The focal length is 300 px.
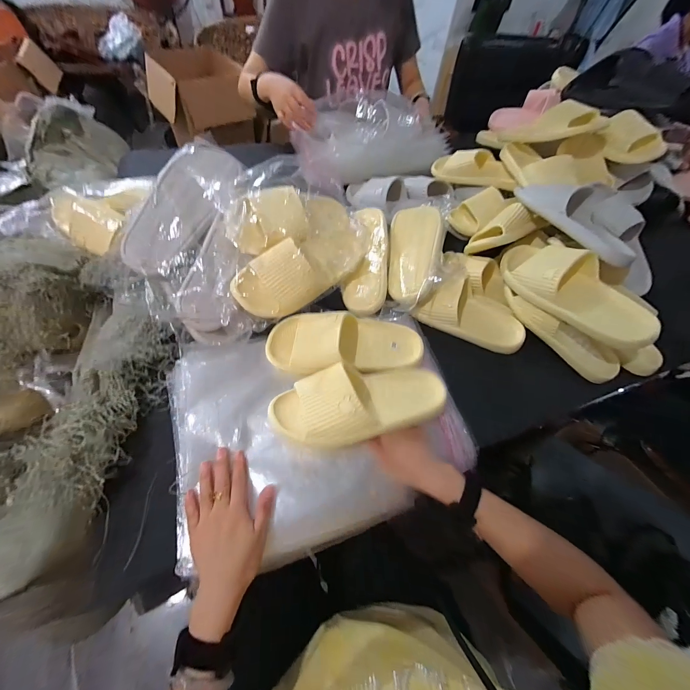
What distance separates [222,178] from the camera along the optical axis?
542mm

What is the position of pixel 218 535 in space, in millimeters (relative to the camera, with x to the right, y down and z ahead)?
(-148, 223, 355)

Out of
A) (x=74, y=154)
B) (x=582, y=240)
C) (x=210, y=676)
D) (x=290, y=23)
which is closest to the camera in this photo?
(x=210, y=676)

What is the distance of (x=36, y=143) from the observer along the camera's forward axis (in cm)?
77.3

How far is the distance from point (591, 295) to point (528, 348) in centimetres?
13.5

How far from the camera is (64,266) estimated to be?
565 millimetres

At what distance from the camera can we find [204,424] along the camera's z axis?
0.43 meters

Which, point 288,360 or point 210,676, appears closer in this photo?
point 210,676

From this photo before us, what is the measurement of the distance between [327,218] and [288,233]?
0.469ft

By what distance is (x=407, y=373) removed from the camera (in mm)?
465

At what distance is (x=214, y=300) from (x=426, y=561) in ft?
1.89

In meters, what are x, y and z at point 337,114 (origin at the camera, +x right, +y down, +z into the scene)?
(-0.022, -0.678, 0.889)

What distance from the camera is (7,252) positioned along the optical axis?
0.53 metres

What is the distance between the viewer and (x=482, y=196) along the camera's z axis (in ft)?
2.38

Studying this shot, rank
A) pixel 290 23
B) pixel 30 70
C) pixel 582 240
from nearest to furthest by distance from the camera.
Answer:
pixel 582 240 < pixel 290 23 < pixel 30 70

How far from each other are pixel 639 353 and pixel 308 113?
94.2cm

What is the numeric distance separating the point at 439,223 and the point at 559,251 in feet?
0.73

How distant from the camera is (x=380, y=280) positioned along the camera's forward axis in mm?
565

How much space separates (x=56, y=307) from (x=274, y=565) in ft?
1.92

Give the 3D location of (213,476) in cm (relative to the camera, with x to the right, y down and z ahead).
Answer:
(-17.5, 17.5, 40.3)

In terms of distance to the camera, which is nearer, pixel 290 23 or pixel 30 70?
pixel 290 23

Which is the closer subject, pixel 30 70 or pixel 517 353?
pixel 517 353

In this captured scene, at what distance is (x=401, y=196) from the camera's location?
0.79 metres
